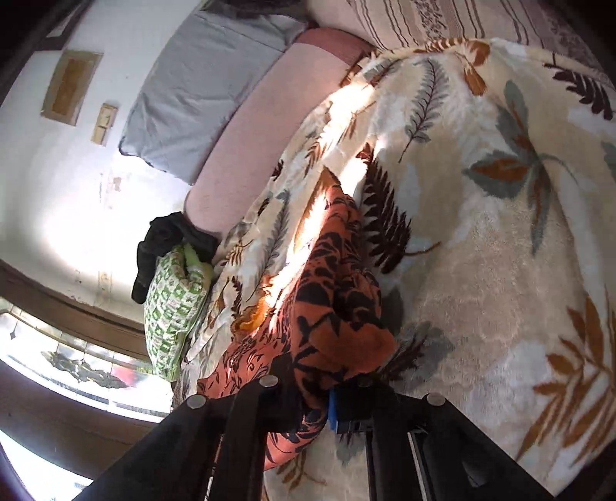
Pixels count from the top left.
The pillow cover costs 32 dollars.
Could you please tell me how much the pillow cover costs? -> 32 dollars
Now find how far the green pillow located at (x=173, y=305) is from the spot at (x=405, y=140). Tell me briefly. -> 70.8 cm
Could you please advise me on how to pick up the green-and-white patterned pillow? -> Pinch it gently but firmly by a corner or edge, as it looks soft, and lift it slowly.
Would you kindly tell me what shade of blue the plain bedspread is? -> It isn't plain blue; it's cream with leaf prints.
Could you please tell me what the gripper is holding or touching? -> The gripper is holding a piece of orange cloth with a black pattern.
